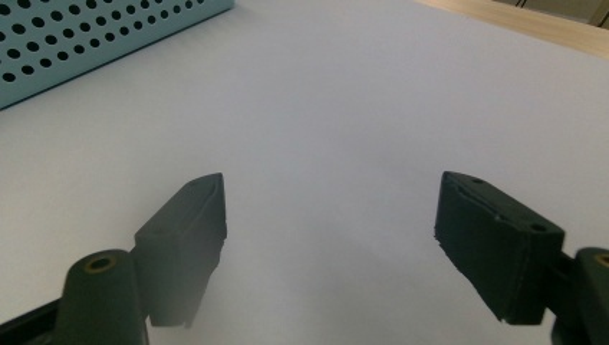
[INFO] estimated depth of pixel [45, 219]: 0.203 m
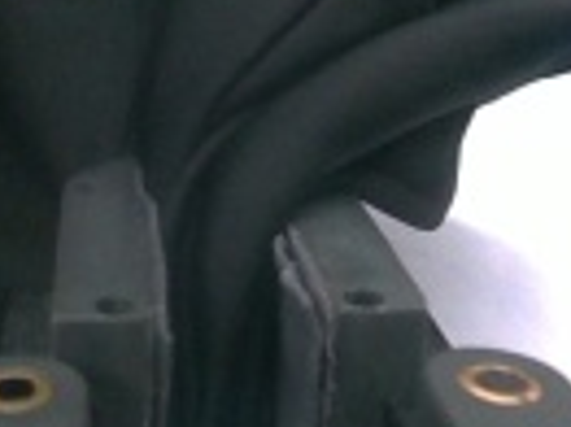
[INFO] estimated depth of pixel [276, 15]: 0.107 m
